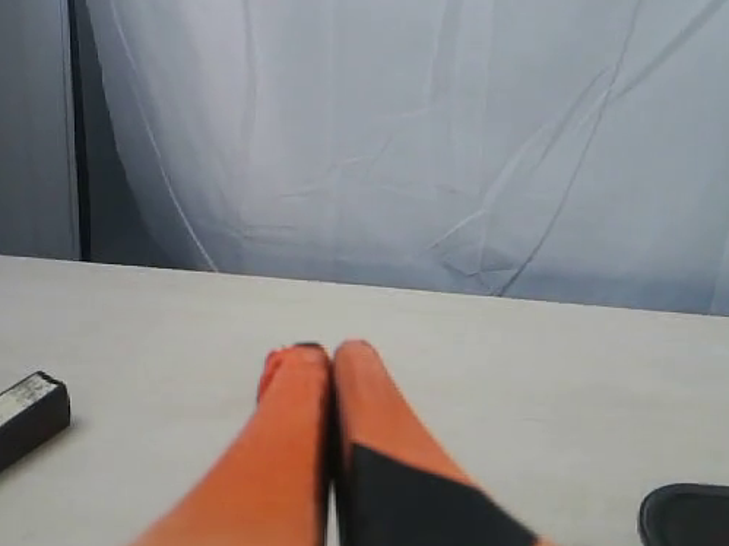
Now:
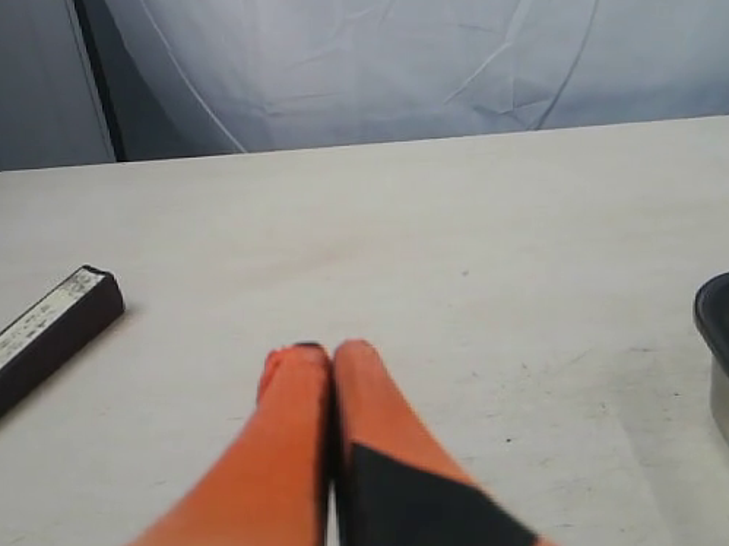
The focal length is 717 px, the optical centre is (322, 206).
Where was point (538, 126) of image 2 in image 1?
[501, 293]
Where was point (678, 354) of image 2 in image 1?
out of view
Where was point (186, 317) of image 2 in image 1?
[132, 441]
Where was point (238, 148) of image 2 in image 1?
[211, 267]
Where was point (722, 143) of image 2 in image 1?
[673, 341]
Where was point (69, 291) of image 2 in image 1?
[18, 396]
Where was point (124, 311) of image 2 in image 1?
[69, 425]
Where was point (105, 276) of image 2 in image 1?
[58, 386]
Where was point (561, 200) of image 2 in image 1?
[519, 374]
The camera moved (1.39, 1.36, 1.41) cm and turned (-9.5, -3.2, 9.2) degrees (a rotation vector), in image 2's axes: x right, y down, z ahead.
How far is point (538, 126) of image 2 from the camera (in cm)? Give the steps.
Same point in image 1: (501, 293)
Lens distortion: small
Corrected for the turn = (501, 293) rotated by (9.5, 3.2, -9.2) degrees = (546, 141)
Disparity in y = 141 - 126 = 15 px
Pixels from centre = 141 - 206 = -65 px
Depth = (focal length * move down - pixels from centre * move ahead) / disparity = (717 * 1.36 - (-65) * 1.41) / 15 = (975.12 - (-91.65)) / 15 = 1066.77 / 15 = 71.1 cm
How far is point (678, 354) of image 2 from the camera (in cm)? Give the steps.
Same point in image 1: out of view, so can't triangulate
Depth: about 38.9 cm
